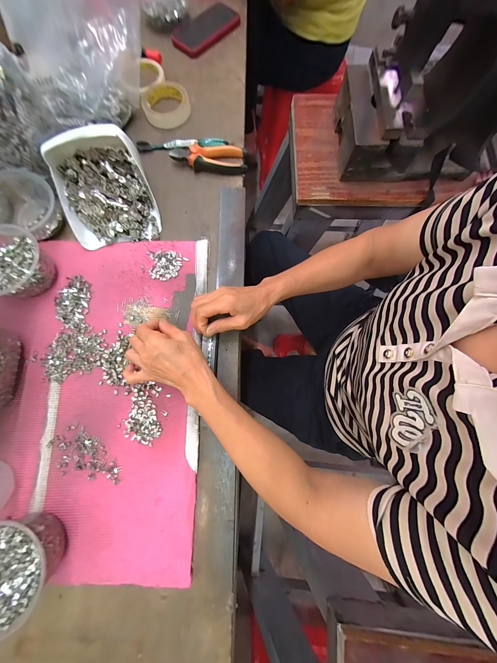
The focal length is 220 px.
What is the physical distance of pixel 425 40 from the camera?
34.5cm

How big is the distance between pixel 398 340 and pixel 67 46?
72.2cm

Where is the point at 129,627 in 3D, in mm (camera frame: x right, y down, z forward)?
(-163, 405, 304)

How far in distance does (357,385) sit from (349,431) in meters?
0.147

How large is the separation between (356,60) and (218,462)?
252.2cm

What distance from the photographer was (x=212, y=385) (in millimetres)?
290

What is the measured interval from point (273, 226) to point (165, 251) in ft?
2.628

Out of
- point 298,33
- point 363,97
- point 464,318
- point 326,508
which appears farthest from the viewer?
point 298,33

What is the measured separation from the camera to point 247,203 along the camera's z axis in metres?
1.267

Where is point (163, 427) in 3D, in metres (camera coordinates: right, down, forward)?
(-0.132, 0.150, 0.345)

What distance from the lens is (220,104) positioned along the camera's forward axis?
1.671ft

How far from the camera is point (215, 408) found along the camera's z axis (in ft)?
0.925

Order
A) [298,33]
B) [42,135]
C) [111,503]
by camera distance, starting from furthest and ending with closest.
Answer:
[298,33] > [42,135] > [111,503]

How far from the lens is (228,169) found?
444 mm

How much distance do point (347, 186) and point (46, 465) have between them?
2.471 feet

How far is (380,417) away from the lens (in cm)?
26.4

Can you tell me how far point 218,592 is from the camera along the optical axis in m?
0.310

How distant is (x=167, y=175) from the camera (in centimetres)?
44.8

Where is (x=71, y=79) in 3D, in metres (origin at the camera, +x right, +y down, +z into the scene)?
(-0.322, -0.458, 0.403)

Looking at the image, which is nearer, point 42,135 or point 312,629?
point 42,135

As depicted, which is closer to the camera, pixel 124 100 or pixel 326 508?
pixel 326 508

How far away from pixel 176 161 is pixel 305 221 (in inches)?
12.36
